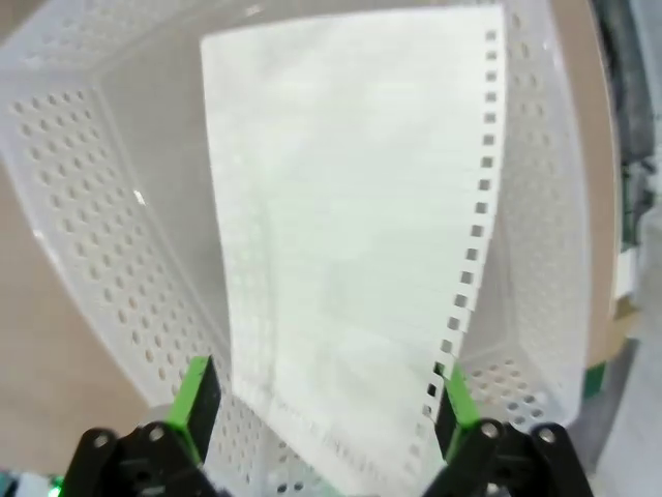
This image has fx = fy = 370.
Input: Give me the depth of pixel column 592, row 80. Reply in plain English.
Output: Pixel column 592, row 80 appears at a camera distance of 17.2 centimetres.
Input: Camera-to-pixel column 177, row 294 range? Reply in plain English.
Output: Along the camera's viewing axis, pixel column 177, row 294 is 20.5 centimetres out.
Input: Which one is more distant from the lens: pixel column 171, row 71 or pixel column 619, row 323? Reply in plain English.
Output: From the camera's viewpoint, the farther of pixel column 171, row 71 and pixel column 619, row 323 is pixel column 619, row 323.
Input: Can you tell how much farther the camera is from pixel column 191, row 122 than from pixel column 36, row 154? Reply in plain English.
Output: The range offset of pixel column 191, row 122 beyond pixel column 36, row 154 is 5.8 centimetres.
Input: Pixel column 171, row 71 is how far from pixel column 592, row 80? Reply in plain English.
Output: As the crow flies, pixel column 592, row 80 to pixel column 171, row 71 is 24.2 centimetres.
